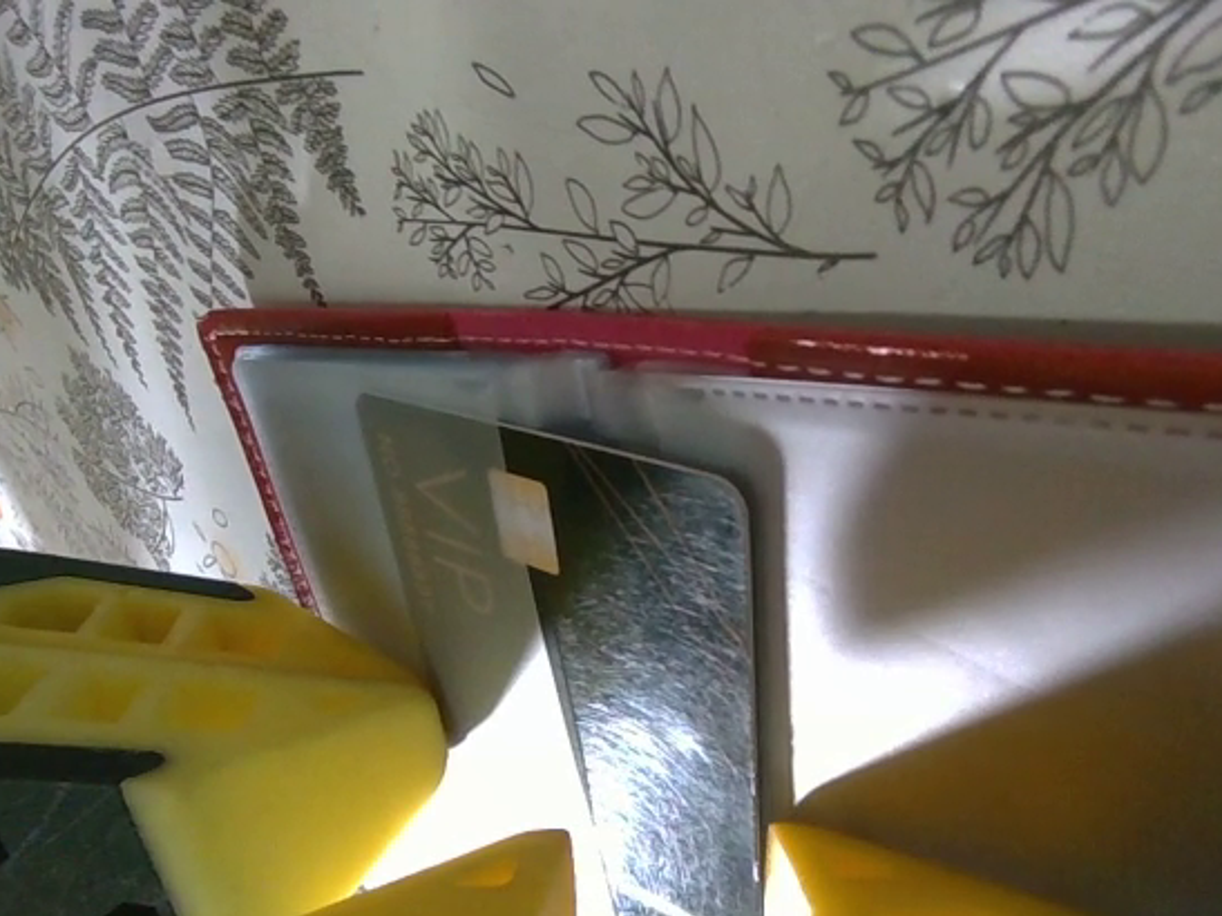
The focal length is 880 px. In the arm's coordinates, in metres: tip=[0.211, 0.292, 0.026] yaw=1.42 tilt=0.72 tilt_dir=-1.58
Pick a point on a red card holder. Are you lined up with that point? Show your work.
Red card holder: pixel (1057, 358)
Spot straight below the gripper: (714, 825)
Offset right in the image ≈ 0.024 m
Offset up in the image ≈ 0.058 m
Image right, in the arm's axes = (cos(yaw), sin(yaw)) = (cos(1.42), sin(1.42)) = (0.150, 0.989)
Image up, in the arm's axes = (-sin(yaw), cos(yaw)) = (-0.989, 0.150)
Move = offset right × image right + offset up × image up = 0.024 × (0.150, 0.989) + 0.058 × (-0.989, 0.150) = (-0.054, 0.032) m
New position = tip + move = (0.211, 0.292) + (-0.054, 0.032) = (0.157, 0.324) m
Length of the move = √((-0.054)² + 0.032²) = 0.063 m
Lined up (within 0.02 m)? 0.063 ≥ 0.02, so no
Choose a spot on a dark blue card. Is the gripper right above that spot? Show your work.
Dark blue card: pixel (655, 671)
Spot straight below the gripper: (714, 825)
Offset right in the image ≈ -0.008 m
Offset up in the image ≈ 0.019 m
Image right, in the arm's axes = (cos(yaw), sin(yaw)) = (cos(1.42), sin(1.42)) = (0.150, 0.989)
Image up, in the arm's axes = (-sin(yaw), cos(yaw)) = (-0.989, 0.150)
Move = offset right × image right + offset up × image up = -0.008 × (0.150, 0.989) + 0.019 × (-0.989, 0.150) = (-0.020, -0.005) m
New position = tip + move = (0.211, 0.292) + (-0.020, -0.005) = (0.191, 0.287) m
Length of the move = √((-0.020)² + (-0.005)²) = 0.021 m
Lined up (within 0.02 m)? 0.021 ≥ 0.02, so no
